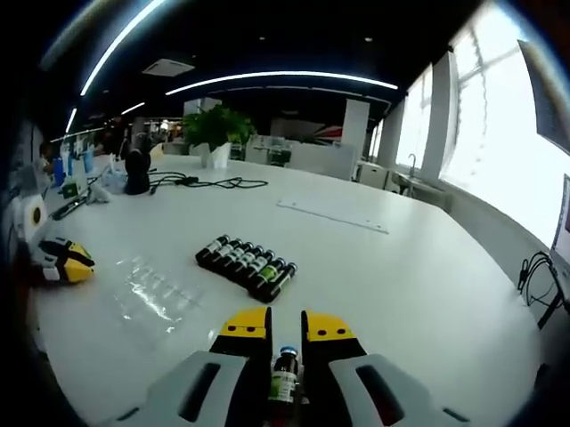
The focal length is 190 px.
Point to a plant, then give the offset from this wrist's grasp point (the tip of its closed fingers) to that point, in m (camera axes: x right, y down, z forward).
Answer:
(216, 130), offset (-0.346, -0.448, 0.591)

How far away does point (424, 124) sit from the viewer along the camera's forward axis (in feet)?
7.627

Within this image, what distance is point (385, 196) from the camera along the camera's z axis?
2.687ft

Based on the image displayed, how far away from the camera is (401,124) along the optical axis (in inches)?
143.73

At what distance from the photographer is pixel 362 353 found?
0.201 ft

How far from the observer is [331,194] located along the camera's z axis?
0.677 metres

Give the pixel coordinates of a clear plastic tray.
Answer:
(153, 290)

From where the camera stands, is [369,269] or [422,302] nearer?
[422,302]

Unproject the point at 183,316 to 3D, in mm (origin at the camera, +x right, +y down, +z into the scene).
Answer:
(-117, 104, 156)

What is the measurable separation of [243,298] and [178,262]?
0.381 ft

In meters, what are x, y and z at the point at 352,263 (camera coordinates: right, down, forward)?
(0.099, 0.074, 0.295)

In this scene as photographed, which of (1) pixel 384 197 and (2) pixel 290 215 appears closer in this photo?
(2) pixel 290 215

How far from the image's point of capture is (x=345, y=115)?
503.3 cm

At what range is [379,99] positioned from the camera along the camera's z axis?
166.27 inches

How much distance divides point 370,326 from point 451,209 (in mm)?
1758

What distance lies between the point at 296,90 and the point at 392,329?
6069 millimetres

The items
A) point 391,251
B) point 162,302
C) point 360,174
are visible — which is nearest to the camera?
point 162,302

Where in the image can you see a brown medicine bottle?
(285, 381)

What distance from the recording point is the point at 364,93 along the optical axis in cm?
420.8

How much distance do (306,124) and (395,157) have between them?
3.095m
